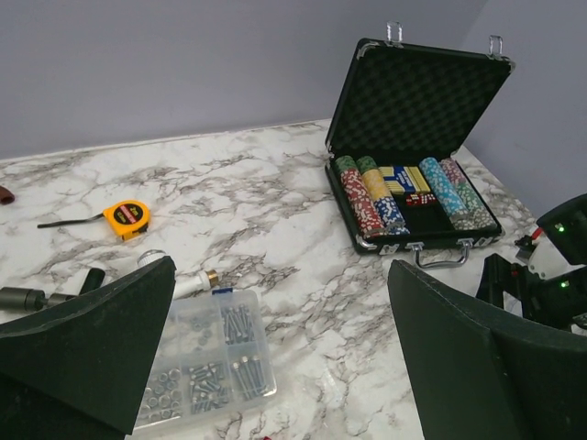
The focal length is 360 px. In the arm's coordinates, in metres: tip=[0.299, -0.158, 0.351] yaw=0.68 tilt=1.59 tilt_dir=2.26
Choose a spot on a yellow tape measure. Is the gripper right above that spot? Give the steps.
Yellow tape measure: pixel (129, 215)
Going straight down, the gripper lands at: (227, 435)
Offset right in the picture ≈ -0.177 m
Offset up in the picture ≈ 0.268 m
Picture right, in the arm's axes = (cos(yaw), sin(yaw)) = (cos(0.68), sin(0.68)) = (0.778, 0.629)
Picture up, in the arm's axes = (-sin(yaw), cos(yaw)) = (-0.629, 0.778)
Move = offset right × picture right + offset up × picture up = -0.177 × (0.778, 0.629) + 0.268 × (-0.629, 0.778) = (-0.306, 0.097) m
Goal = tip + move = (0.299, -0.158) + (-0.306, 0.097) = (-0.007, -0.061) m
Length of the move = √((-0.306)² + 0.097²) = 0.321 m
Lined up (within 0.02 m)? 0.321 ≥ 0.02, so no
